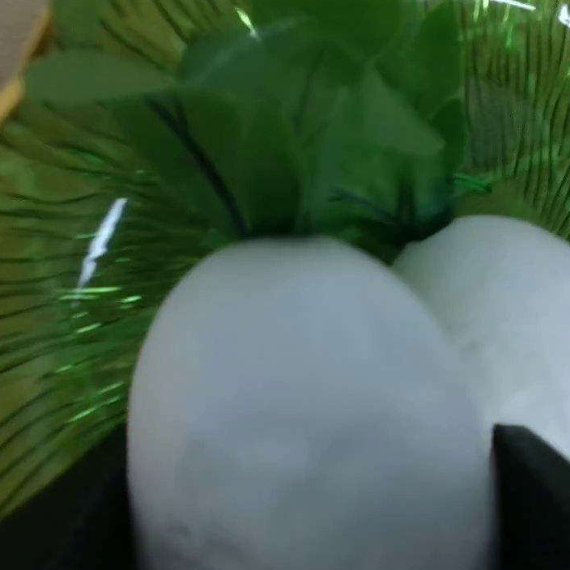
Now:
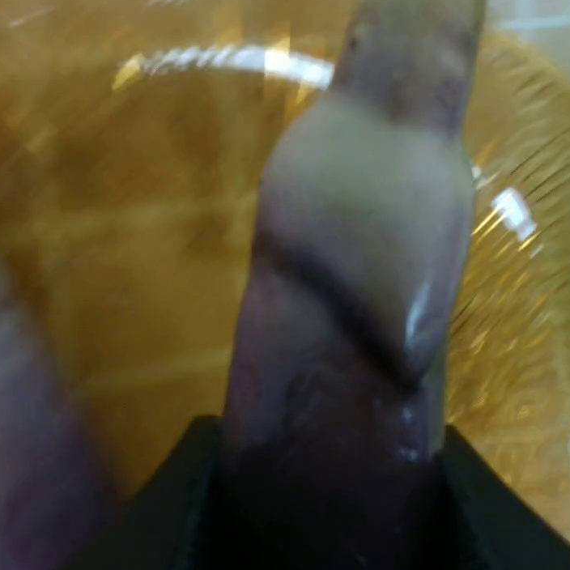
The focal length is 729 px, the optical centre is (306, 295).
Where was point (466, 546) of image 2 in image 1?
on the gripper
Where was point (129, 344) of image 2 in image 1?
out of view
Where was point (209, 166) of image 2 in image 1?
out of view
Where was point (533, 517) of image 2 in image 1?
on the gripper
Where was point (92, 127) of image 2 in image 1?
out of view
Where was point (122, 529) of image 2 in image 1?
on the gripper
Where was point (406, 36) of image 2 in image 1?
out of view
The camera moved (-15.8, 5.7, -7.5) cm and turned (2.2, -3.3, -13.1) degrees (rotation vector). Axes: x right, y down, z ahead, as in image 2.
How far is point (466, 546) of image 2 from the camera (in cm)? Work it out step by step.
Same point in image 1: it moves with the camera, so can't triangulate
Depth by eye ~ 8.9 cm
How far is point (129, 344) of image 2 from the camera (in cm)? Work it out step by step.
Same point in image 1: out of view, so can't triangulate
Depth by eye ~ 19.6 cm
